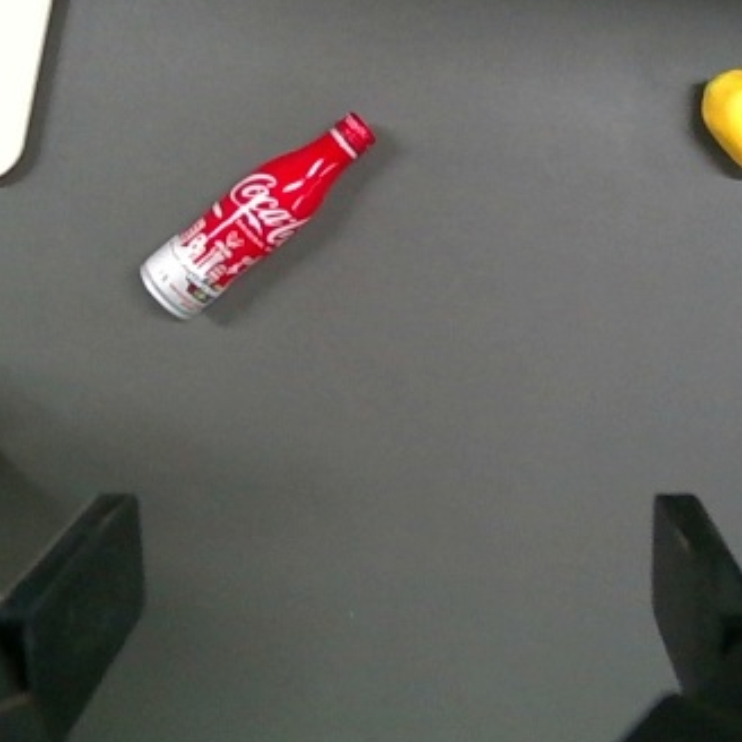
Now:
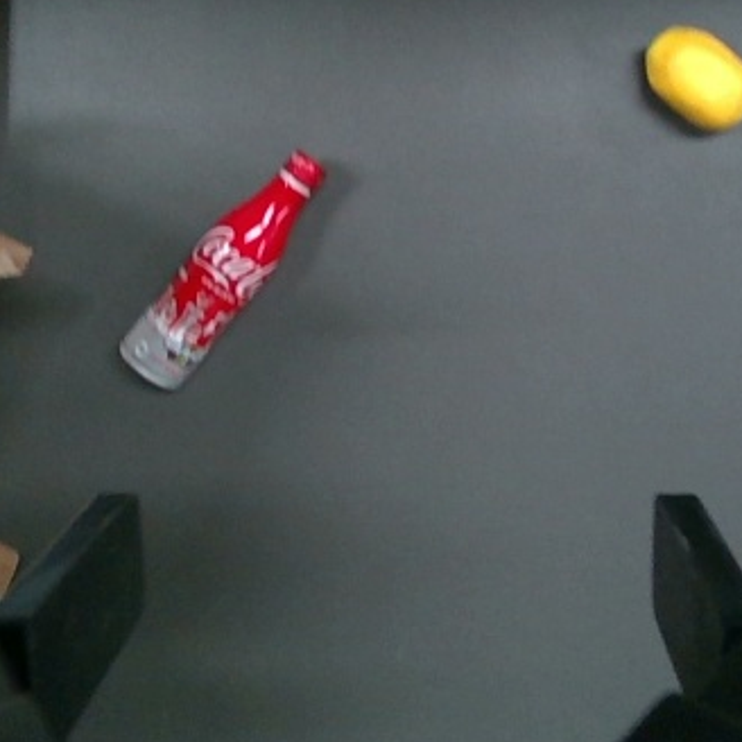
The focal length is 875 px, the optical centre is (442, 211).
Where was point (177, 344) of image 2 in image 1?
[199, 278]
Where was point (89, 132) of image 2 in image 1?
[145, 52]
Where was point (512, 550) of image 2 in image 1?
[481, 535]
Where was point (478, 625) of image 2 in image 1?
[434, 599]
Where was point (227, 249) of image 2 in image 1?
[265, 196]
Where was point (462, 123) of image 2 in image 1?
[515, 117]
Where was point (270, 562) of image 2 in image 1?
[245, 504]
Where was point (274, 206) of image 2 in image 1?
[320, 163]
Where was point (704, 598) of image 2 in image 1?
on the gripper
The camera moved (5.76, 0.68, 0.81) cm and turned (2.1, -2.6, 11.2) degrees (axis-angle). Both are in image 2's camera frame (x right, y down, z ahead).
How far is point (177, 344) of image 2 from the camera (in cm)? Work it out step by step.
Same point in image 1: (199, 278)
Lens distortion: small
With the camera's turn undone = (199, 278) rotated by (-2.1, 2.6, -11.2) degrees = (261, 351)
Shift in x = 261 - 177 = 84 px
Pixels from centre = 261 - 442 = -181 px
Depth = (focal length * move right - pixels from centre * move ahead) / shift = (875 * 5.76 - (-181) * 0.81) / 84 = (5040 - (-146.61)) / 84 = 5186.61 / 84 = 61.7 cm
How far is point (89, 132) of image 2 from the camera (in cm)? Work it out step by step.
Same point in image 1: (145, 52)
Lens distortion: small
With the camera's turn undone = (145, 52) rotated by (-2.1, 2.6, -11.2) degrees = (168, 142)
Shift in x = 168 - 89 = 79 px
Pixels from centre = 168 - 442 = -274 px
Depth = (focal length * move right - pixels from centre * move ahead) / shift = (875 * 5.76 - (-274) * 0.81) / 79 = (5040 - (-221.94)) / 79 = 5261.94 / 79 = 66.6 cm
